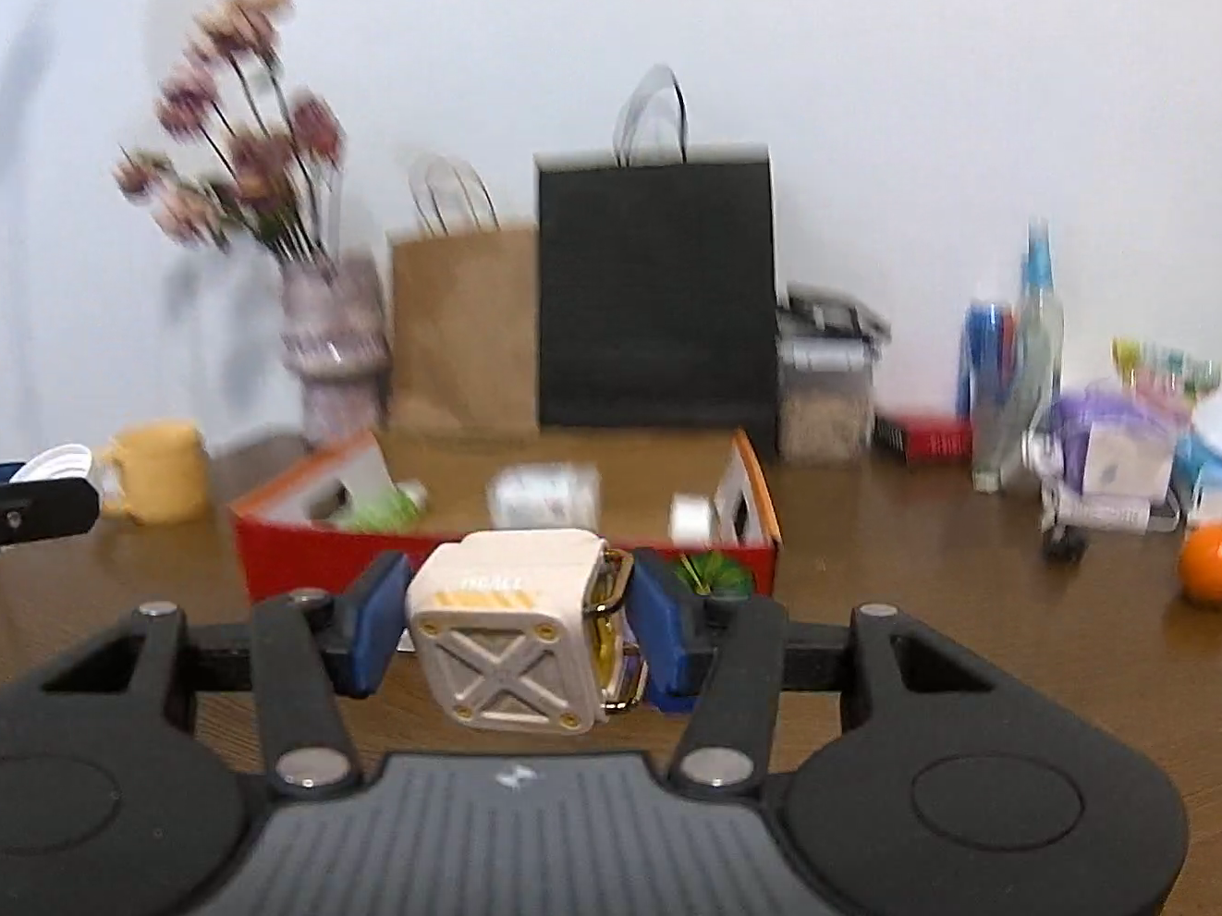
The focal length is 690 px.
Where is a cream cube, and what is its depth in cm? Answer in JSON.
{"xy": [508, 628], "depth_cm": 12.1}
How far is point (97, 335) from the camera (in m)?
1.09
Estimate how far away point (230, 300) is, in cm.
98.5
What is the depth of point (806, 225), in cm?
73.0
